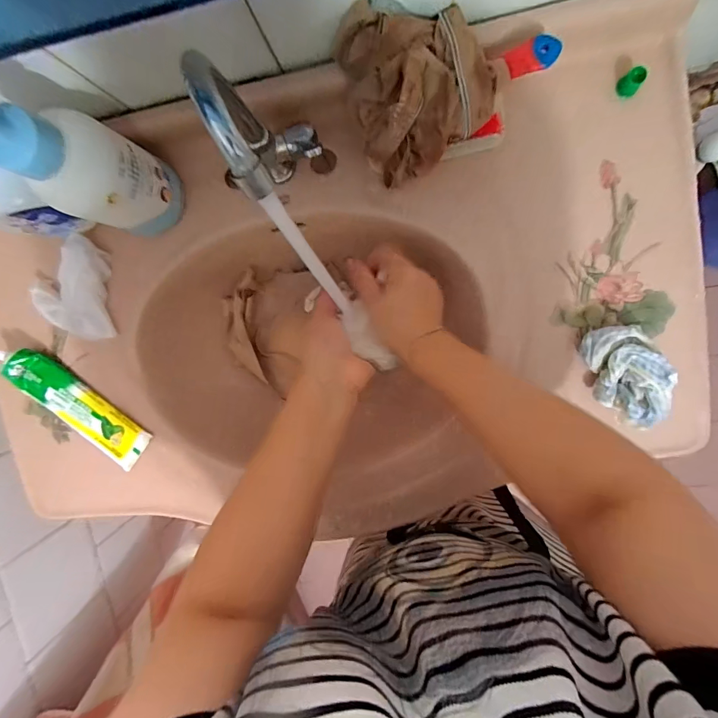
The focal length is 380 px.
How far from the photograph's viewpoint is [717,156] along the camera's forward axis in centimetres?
46.2

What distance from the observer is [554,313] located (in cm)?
38.5

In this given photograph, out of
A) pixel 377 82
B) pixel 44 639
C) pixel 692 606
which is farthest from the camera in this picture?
pixel 44 639

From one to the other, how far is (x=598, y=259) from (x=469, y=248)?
0.126 meters

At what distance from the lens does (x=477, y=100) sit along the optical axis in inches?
12.27

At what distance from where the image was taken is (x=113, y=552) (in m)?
0.697

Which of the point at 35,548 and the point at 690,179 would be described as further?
the point at 35,548

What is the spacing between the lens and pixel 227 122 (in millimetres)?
211

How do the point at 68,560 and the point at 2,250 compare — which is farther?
the point at 68,560

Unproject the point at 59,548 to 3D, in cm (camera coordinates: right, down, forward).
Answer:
(-47.8, 30.3, 60.5)

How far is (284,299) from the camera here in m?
0.525

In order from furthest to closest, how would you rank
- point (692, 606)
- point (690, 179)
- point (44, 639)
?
point (44, 639), point (690, 179), point (692, 606)

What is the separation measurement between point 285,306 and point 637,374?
41.0 centimetres

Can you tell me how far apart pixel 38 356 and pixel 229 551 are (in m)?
0.349

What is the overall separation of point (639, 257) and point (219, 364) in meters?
0.485

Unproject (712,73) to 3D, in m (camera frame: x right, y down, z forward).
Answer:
(0.444, -0.358, 0.475)

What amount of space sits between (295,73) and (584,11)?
0.889 ft

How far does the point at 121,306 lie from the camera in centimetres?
43.9

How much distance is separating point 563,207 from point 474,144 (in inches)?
4.16

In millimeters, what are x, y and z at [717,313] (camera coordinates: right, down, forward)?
(913, -116, 966)

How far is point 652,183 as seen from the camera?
36.0 centimetres

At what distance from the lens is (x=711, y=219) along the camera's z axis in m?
0.908

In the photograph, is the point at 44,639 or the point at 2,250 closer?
the point at 2,250
